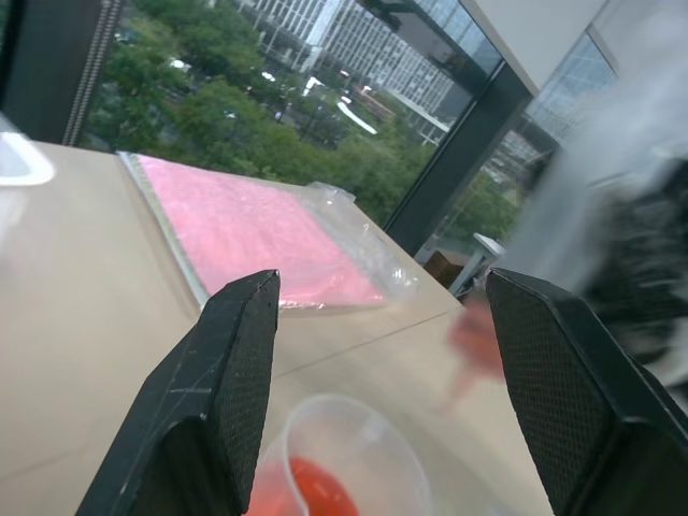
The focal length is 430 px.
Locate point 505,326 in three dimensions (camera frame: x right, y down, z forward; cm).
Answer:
(3.6, 1.5, 9.3)

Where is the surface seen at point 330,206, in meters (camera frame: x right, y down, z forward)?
(-0.023, -0.091, 0.723)

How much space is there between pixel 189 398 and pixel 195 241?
0.42 meters

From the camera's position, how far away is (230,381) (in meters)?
0.06

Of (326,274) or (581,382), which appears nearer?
(581,382)

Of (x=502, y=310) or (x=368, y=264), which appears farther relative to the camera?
(x=368, y=264)

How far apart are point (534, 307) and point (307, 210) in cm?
59.8

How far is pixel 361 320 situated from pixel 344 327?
46 mm

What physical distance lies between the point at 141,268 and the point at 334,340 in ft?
0.73

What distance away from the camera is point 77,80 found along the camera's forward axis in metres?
0.87

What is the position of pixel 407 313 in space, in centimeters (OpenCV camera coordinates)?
(10.0, 8.4, 66.6)

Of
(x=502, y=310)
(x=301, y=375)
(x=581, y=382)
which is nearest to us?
(x=581, y=382)

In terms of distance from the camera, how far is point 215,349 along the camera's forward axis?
6.5 centimetres

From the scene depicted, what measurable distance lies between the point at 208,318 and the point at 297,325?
1.328ft

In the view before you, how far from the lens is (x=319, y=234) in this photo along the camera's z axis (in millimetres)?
631

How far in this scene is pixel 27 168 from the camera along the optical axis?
10.61 inches

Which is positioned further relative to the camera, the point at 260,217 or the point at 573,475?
the point at 260,217

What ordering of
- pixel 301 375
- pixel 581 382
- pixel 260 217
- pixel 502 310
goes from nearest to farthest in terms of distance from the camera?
pixel 581 382 → pixel 502 310 → pixel 301 375 → pixel 260 217

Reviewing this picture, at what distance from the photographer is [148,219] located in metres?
0.46

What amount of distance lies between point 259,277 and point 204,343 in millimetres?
27

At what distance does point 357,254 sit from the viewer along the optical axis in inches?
25.81

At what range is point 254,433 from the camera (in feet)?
0.25

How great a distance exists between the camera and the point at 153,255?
0.42 m
